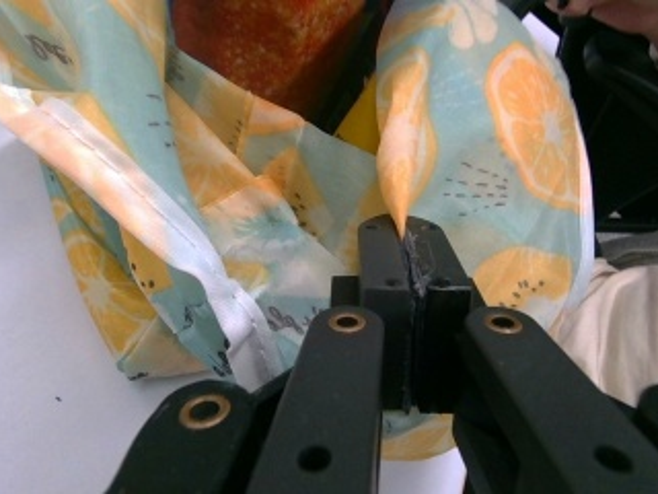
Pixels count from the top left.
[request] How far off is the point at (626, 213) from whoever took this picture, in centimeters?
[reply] ~47.5 centimeters
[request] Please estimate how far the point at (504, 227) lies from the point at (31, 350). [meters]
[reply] ~0.146 meters
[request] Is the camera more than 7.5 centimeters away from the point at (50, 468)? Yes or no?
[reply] Yes
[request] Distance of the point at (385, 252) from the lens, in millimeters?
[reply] ~94 millimeters
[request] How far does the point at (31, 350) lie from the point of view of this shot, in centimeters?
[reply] ~14.2 centimeters
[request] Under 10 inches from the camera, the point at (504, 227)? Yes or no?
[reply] Yes
